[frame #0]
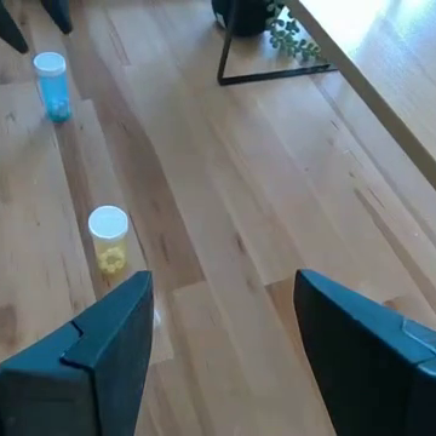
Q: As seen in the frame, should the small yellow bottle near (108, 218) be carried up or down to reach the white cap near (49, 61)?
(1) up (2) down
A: 1
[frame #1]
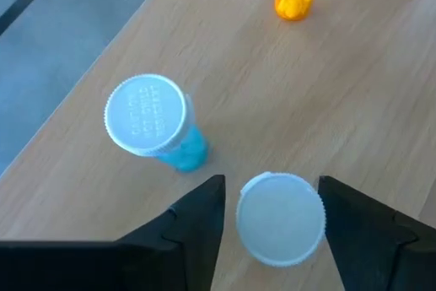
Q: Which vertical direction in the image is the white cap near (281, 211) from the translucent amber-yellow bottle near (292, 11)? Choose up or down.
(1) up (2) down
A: 2
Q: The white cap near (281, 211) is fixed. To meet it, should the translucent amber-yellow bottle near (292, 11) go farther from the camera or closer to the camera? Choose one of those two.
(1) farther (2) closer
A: 2
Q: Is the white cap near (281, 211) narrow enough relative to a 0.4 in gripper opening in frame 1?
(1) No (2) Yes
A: 1
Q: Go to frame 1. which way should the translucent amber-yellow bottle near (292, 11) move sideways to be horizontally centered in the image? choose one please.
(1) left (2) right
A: 1
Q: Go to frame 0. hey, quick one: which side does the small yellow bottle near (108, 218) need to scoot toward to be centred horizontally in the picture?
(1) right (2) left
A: 1
